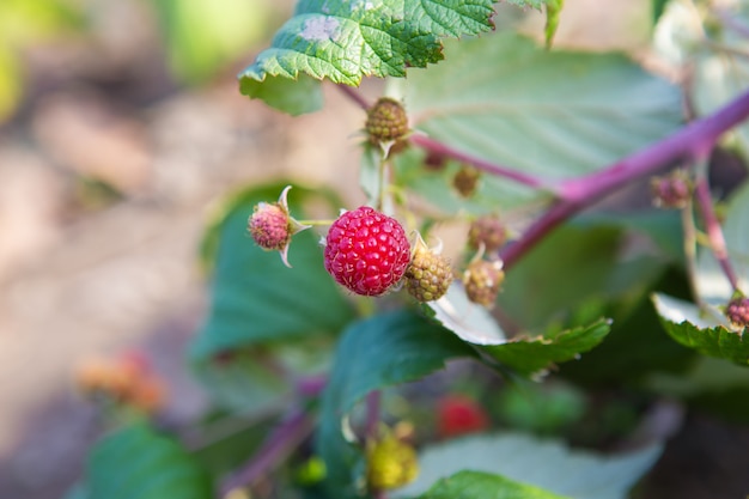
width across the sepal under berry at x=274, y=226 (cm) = 1.4
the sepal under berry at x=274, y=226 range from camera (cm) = 24.0
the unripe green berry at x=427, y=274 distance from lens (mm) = 233
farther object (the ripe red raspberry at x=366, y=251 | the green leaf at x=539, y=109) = green leaf
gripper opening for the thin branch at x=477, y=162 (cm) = 0.2
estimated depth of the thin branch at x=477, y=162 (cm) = 27.2
